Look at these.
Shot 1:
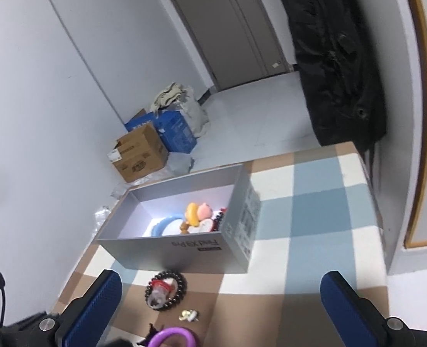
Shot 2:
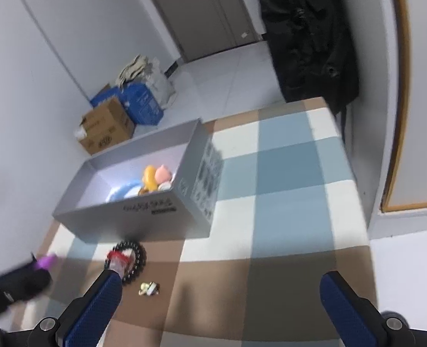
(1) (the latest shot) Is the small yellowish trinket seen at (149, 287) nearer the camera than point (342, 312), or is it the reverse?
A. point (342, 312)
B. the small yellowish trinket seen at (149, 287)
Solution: A
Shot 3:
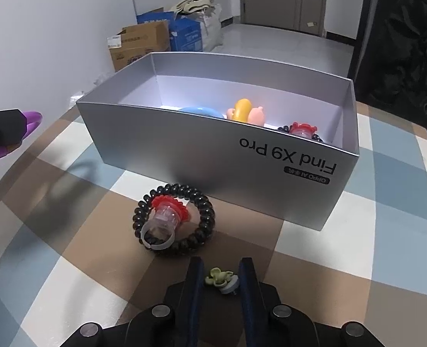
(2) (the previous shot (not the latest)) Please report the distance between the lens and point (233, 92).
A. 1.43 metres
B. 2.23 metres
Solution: A
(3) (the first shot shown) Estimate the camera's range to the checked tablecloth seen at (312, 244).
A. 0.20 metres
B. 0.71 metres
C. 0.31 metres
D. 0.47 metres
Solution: A
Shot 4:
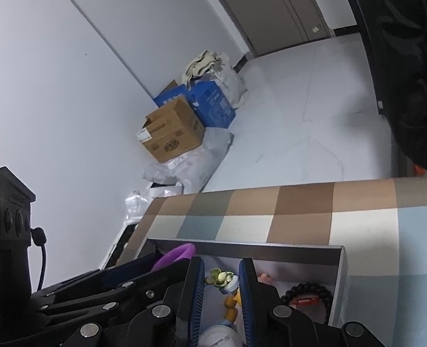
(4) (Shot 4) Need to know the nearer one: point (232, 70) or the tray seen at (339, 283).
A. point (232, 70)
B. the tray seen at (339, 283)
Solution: B
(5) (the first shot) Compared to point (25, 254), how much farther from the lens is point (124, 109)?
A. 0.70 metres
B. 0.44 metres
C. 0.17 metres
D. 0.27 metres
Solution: A
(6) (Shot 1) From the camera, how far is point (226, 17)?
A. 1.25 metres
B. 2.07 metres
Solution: B
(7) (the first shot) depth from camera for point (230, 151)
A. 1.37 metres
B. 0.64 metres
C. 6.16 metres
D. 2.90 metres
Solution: A
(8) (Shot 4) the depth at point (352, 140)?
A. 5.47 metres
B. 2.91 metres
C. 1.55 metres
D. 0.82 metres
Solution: D
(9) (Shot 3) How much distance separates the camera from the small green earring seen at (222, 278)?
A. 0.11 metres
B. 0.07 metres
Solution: A
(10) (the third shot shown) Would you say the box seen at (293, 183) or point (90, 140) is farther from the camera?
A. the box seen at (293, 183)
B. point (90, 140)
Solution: B
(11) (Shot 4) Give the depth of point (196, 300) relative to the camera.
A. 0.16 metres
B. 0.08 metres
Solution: B
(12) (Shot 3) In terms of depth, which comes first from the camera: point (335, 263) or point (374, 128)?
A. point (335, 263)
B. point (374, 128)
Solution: A
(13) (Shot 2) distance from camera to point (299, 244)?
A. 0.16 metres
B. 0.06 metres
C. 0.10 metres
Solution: A
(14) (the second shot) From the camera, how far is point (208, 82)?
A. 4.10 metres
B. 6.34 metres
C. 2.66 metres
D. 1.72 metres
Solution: D
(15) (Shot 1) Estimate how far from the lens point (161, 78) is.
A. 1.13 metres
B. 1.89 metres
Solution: B
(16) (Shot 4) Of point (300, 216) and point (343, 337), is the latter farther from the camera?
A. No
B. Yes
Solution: A
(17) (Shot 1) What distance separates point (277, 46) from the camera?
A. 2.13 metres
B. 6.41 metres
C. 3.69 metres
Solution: A
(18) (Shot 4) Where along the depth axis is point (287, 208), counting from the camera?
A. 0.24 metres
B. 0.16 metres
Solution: A
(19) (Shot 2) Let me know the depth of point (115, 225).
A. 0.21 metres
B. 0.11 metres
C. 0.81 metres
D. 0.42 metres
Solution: A
